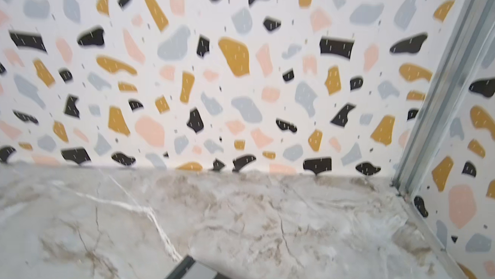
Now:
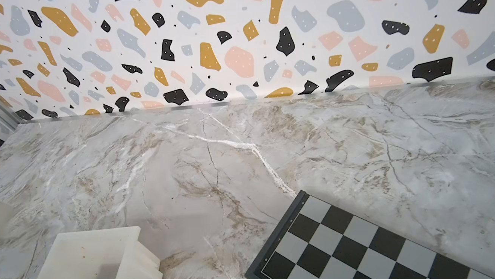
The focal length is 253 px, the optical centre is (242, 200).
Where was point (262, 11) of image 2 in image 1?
[173, 90]
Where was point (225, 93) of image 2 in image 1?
[133, 159]
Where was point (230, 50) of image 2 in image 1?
[141, 118]
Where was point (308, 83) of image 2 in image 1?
[216, 161]
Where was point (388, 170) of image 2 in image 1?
[281, 243]
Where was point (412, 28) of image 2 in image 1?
[299, 129]
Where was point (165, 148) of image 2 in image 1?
[42, 204]
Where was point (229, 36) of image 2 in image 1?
[140, 105]
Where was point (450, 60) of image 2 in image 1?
[329, 159]
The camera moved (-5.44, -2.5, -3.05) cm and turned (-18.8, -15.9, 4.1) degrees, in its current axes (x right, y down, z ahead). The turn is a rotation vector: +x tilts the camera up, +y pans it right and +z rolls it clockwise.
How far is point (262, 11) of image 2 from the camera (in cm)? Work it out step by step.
In image 1: (173, 90)
Lens distortion: small, but non-square pixels can throw off triangulation
Depth ≈ 41.2 cm
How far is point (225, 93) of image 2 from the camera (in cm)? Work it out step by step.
In image 1: (133, 159)
Lens distortion: small, but non-square pixels can throw off triangulation
Depth ≈ 54.4 cm
